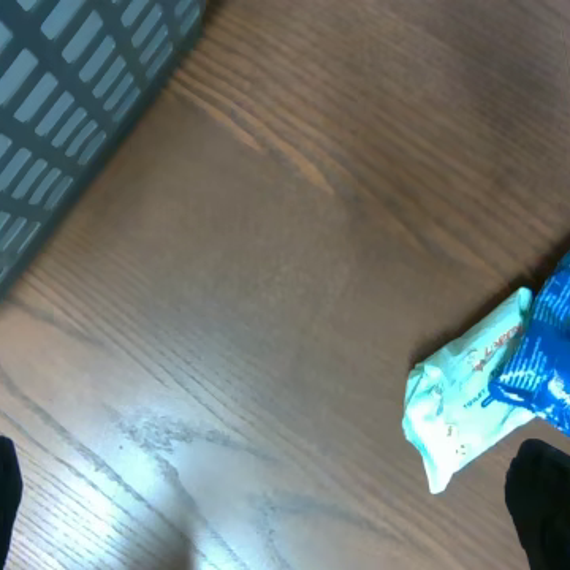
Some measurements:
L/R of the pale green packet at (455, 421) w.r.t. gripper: right
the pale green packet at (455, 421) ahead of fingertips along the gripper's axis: 18.4 centimeters
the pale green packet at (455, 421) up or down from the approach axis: down
